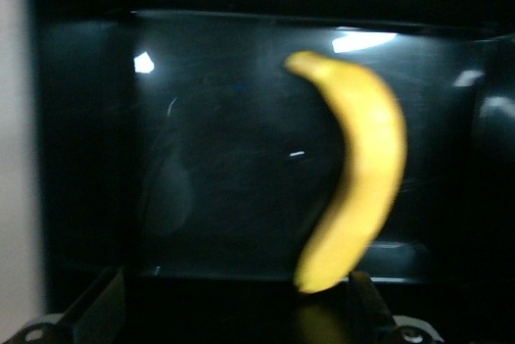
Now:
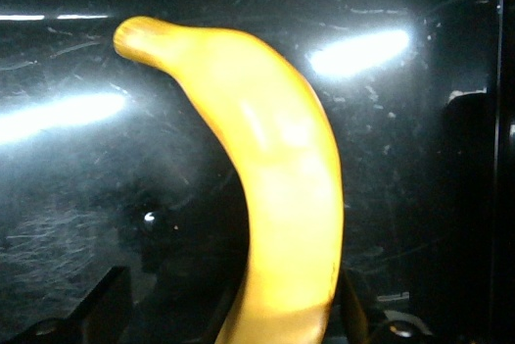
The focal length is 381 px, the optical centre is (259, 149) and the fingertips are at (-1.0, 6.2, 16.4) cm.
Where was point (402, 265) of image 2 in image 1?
[423, 188]
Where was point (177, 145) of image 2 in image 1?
[308, 115]
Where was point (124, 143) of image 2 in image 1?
[279, 111]
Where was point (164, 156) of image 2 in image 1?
[300, 120]
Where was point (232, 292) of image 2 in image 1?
[330, 191]
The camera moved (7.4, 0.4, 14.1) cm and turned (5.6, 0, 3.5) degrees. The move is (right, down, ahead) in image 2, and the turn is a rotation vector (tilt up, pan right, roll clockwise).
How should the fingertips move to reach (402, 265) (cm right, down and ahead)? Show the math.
Same point in image 1: (423, 188)
Lens distortion: small
Corrected for the turn = (423, 188) rotated by (-5.6, 0, -3.5) degrees = (428, 216)
Parallax in y = 216 − 265 = -49 px
Pixels from centre = 216 − 149 = 67 px
Depth = (focal length × move down − pixels from centre × move ahead) ÷ parallax = (381 × 0.4 − 67 × 14.1) ÷ (-49) = (152.4 − 944.7) ÷ (-49) = -792.3 ÷ (-49) = 16.2 cm
Right of the camera = (x − centre x) × depth ÷ focal length = (402 − 259) × 16.2 ÷ 381 = 6.1 cm
Down from the camera = (y − centre y) × depth ÷ focal length = (265 − 149) × 16.2 ÷ 381 = 4.9 cm
Offset = (right, down, depth) − fingertips = (6.1, 4.9, 16.2) − (-1.0, 6.2, 16.4) = (7.1, -1.3, -0.2) cm
Would closing now pinch that exact spot? no
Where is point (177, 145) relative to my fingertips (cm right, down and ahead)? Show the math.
Same point in image 1: (308, 115)
Lens distortion: small
Corrected for the turn = (308, 115) rotated by (-5.6, 0, -3.5) degrees = (307, 149)
Parallax in x = 307 − 177 = 130 px
Pixels from centre = 307 − 259 = 48 px
Depth = (focal length × move right − pixels from centre × move ahead) ÷ parallax = (381 × 7.4 − 48 × 14.1) ÷ 130 = (2819.4 − 676.8) ÷ 130 = 2142.6 ÷ 130 = 16.5 cm
Right of the camera = (x − centre x) × depth ÷ focal length = (177 − 259) × 16.5 ÷ 381 = -3.6 cm
Down from the camera = (y − centre y) × depth ÷ focal length = (145 − 149) × 16.5 ÷ 381 = -0.2 cm
Offset = (right, down, depth) − fingertips = (-3.6, -0.2, 16.5) − (-1.0, 6.2, 16.4) = (-2.6, -6.4, 0.1) cm
Would closing now pinch that exact spot? no
